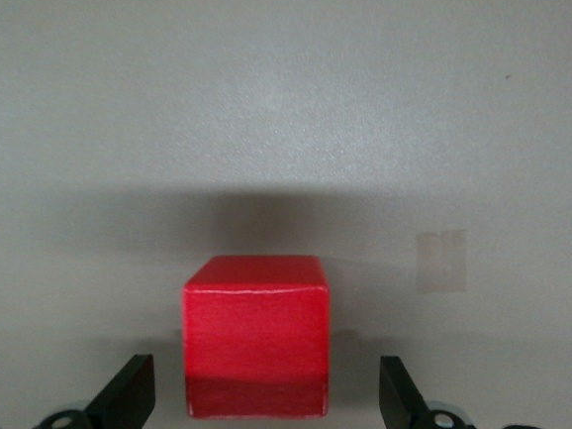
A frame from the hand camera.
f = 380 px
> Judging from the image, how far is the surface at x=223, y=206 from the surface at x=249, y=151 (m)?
0.028
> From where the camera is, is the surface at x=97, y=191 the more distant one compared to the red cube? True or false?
True
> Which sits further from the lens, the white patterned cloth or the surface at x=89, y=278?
Not in the image
